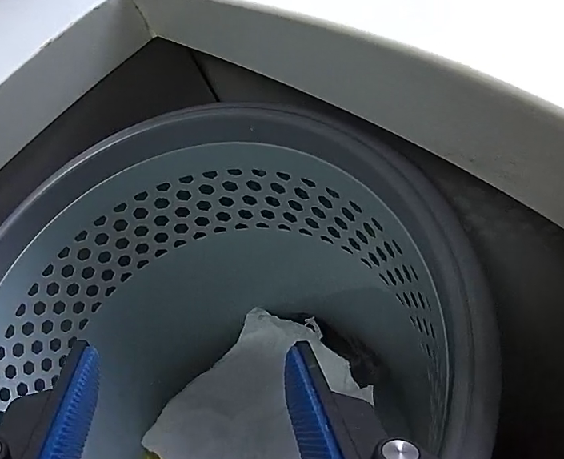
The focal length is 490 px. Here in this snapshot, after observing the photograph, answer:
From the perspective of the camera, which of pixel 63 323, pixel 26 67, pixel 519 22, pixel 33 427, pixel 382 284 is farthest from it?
pixel 63 323

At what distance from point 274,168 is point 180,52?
0.298 feet

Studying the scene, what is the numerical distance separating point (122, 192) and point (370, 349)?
189 mm

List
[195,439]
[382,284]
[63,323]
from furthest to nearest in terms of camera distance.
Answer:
[195,439], [63,323], [382,284]

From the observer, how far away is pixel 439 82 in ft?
0.387

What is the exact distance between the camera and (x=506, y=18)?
0.114 meters

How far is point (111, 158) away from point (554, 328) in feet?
0.739

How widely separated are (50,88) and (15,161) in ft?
0.147

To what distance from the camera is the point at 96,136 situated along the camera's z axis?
262mm

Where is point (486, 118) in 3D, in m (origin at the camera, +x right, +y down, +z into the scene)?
(0.052, -0.027, 0.114)

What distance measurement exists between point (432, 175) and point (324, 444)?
0.382 feet

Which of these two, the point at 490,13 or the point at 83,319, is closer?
the point at 490,13

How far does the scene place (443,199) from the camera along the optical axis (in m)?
0.168

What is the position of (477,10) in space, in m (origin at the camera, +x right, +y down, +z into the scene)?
(0.056, -0.059, 0.119)

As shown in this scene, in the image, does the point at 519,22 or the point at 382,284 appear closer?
the point at 519,22

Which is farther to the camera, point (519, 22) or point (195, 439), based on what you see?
point (195, 439)

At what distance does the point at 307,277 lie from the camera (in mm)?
320

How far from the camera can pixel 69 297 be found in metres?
0.284

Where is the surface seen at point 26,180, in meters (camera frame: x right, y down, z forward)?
(-0.140, -0.028, 0.246)

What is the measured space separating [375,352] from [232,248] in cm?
11.6

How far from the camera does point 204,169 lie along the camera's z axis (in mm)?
263

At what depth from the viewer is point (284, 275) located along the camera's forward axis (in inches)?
12.94

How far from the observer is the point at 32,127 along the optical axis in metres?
0.229
